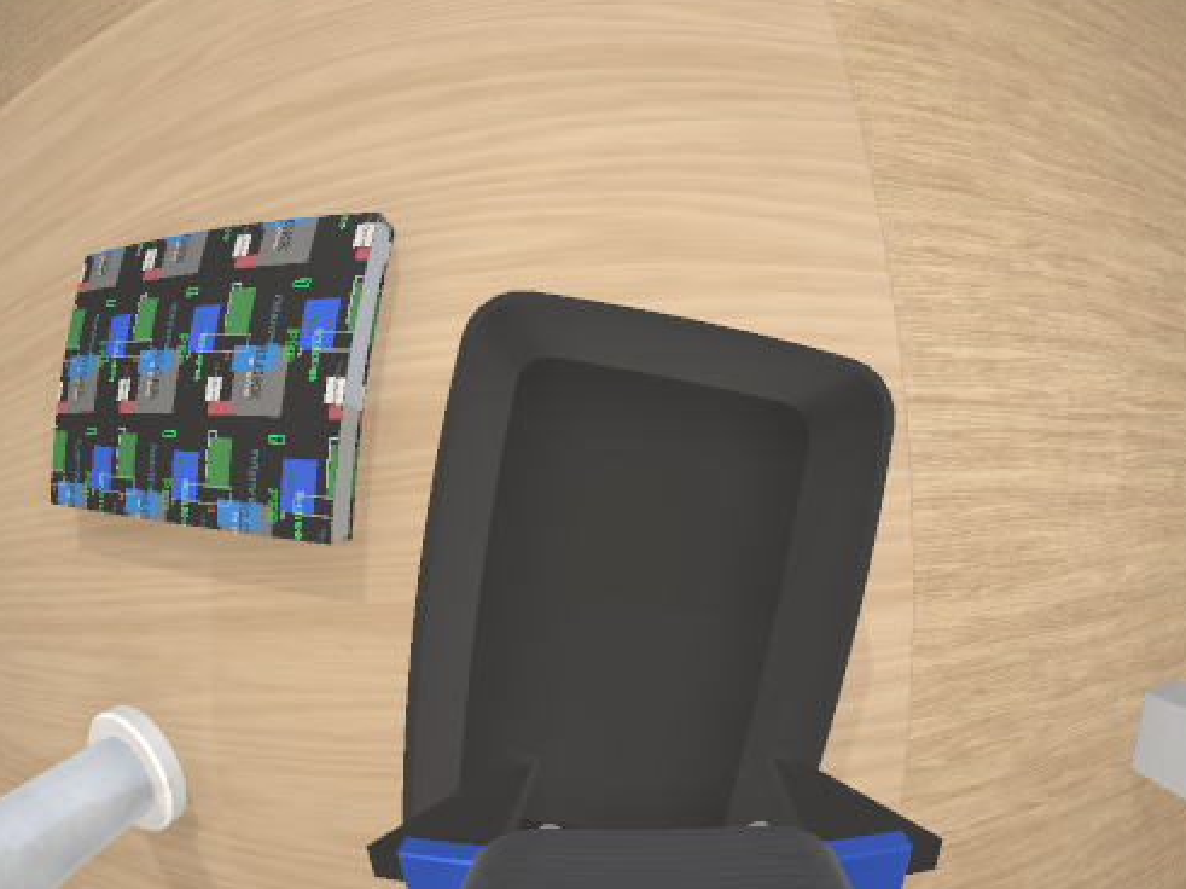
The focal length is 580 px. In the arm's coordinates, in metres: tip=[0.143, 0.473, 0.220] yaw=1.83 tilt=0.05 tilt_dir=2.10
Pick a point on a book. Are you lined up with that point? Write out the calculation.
Book: pixel (223, 378)
Going straight down, the gripper lands at: (636, 632)
Offset right in the image ~ -0.217 m
Offset up in the image ~ 0.132 m
Image right, in the arm's axes = (cos(yaw), sin(yaw)) = (cos(1.83), sin(1.83)) = (-0.256, 0.967)
Image up, in the arm's axes = (-sin(yaw), cos(yaw)) = (-0.967, -0.256)
Move = offset right * image right + offset up * image up = -0.217 * (-0.256, 0.967) + 0.132 * (-0.967, -0.256) = (-0.072, -0.244) m
New position = tip + move = (0.143, 0.473) + (-0.072, -0.244) = (0.071, 0.229) m
Distance to move = sqrt((-0.072)**2 + (-0.244)**2) = 0.254 m
Lined up (within 0.02 m)? 0.254 >= 0.02, so no
